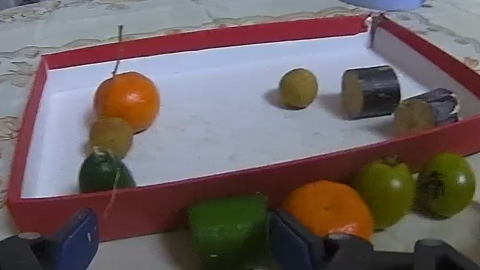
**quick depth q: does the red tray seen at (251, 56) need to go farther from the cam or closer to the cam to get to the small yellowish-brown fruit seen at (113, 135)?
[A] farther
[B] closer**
B

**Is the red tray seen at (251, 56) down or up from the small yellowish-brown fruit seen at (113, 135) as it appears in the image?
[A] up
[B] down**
A

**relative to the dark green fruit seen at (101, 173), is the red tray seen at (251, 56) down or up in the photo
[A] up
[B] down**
A

